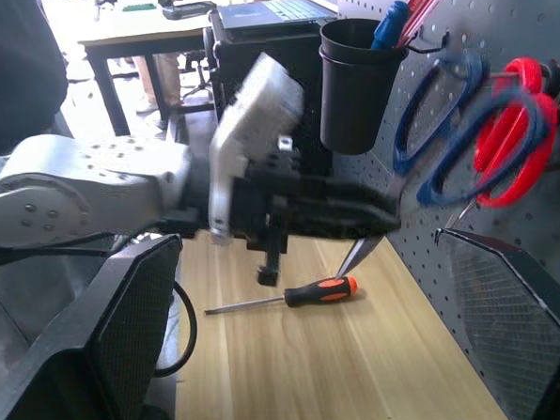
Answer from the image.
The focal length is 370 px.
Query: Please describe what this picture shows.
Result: A robotic arm with a gripper extends over a workbench on which a hand tool lies, beside a grey pegboard holding a black cup and items with blue and red handles.
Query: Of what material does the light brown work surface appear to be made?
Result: Wood
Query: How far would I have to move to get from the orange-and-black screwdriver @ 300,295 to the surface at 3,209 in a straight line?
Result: It comes to 30.2 cm.
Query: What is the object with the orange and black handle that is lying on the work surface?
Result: A screwdriver
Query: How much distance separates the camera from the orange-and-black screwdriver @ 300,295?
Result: Its depth is about 42.6 cm.
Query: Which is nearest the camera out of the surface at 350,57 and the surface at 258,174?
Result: It looks like the surface at 258,174 is nearer.
